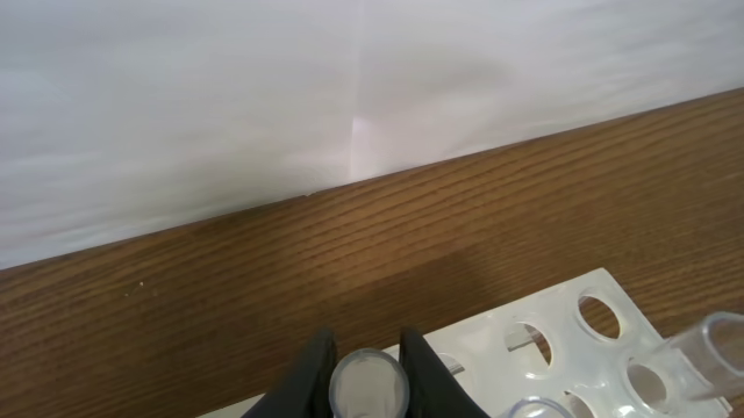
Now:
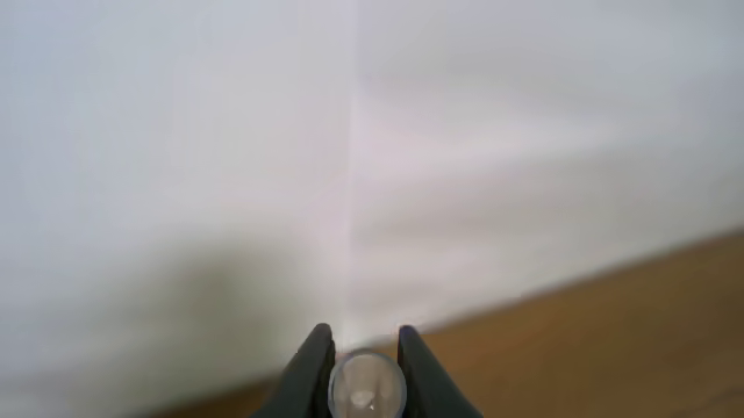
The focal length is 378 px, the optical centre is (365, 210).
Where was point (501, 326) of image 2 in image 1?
[574, 158]
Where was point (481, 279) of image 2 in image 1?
[559, 81]
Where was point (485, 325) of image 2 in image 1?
[551, 157]
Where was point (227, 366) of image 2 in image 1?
[169, 190]
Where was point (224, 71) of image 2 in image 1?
out of view
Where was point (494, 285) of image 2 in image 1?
[572, 96]
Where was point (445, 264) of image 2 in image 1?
[517, 36]
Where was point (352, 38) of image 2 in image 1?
out of view
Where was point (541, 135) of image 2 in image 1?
out of view
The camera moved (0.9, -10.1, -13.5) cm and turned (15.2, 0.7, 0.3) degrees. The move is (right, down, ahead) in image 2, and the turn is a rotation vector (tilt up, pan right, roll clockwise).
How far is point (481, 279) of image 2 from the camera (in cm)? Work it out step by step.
Match in image 1: (559, 81)
Lens distortion: small
Corrected for the turn = (559, 81) rotated by (-15.2, -0.7, -0.3) degrees = (543, 185)
Disparity in y = 185 - 279 = -94 px
Pixels from centre = 185 - 210 = -25 px
Depth = (focal length × move down - pixels from centre × move ahead) / disparity = (378 × (-10.1) - (-25) × (-13.5)) / (-94) = (-3817.8 - 337.5) / (-94) = -4155.3 / (-94) = 44.2 cm
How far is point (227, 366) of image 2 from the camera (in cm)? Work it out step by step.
Match in image 1: (169, 190)
Lens distortion: small
Corrected for the turn = (169, 190) rotated by (-15.2, -0.7, -0.3) degrees = (159, 293)
Disparity in y = 293 - 366 = -73 px
Pixels from centre = 293 - 210 = 83 px
Depth = (focal length × move down - pixels from centre × move ahead) / disparity = (378 × (-10.1) - 83 × (-13.5)) / (-73) = (-3817.8 - (-1120.5)) / (-73) = -2697.3 / (-73) = 36.9 cm
